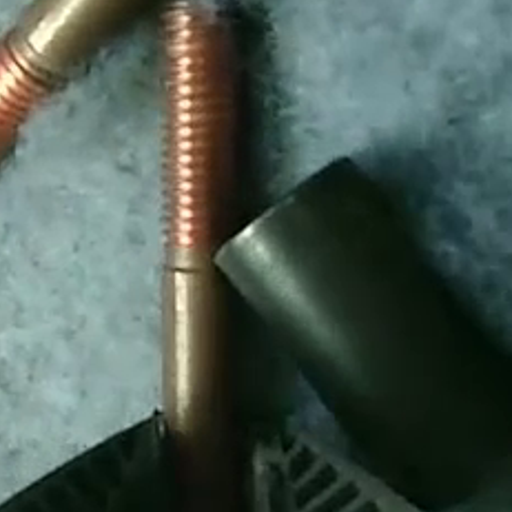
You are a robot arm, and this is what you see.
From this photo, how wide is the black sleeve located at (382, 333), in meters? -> 0.018 meters or so.
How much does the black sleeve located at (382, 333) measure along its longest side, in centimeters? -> around 3.5 centimeters
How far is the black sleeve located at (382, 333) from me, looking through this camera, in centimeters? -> Looks like 10.1 centimeters.
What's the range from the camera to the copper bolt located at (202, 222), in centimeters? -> Close to 11.4 centimeters.
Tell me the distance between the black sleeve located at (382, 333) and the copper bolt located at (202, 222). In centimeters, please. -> Just about 2.6 centimeters.
